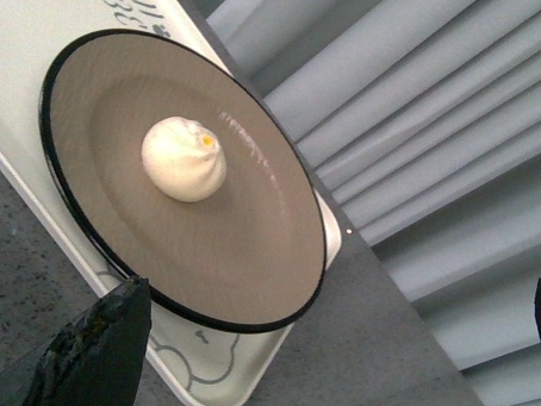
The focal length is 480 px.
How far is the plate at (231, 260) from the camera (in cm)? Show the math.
Physical size ≈ 21.3 cm
Edge pixels: (66, 48), (300, 315)
Size in pixels = sqrt((300 - 66)^2 + (315 - 48)^2) = 355 px
Depth = focal length * physical size / size in pixels = 480 * 21.3 / 355 = 28.8 cm
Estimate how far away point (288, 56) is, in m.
0.539
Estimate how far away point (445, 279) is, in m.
0.532
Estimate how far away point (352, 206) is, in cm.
54.7
